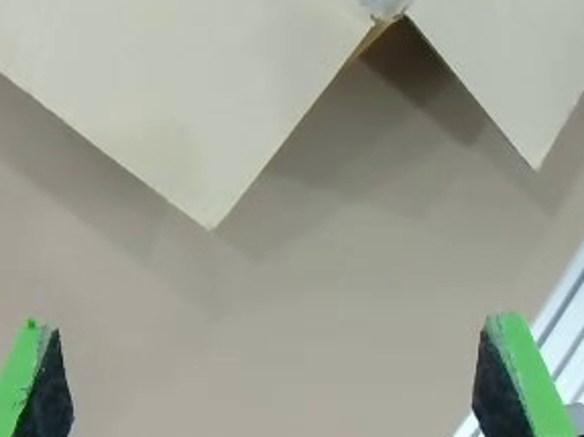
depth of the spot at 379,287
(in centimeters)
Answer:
~41 cm.
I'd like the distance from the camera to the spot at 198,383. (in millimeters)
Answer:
~393 mm.
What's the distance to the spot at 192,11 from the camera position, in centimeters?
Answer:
~31 cm.
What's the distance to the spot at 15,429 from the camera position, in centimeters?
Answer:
~10 cm.
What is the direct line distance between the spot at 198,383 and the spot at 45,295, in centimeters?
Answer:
~9 cm.
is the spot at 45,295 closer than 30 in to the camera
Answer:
Yes.
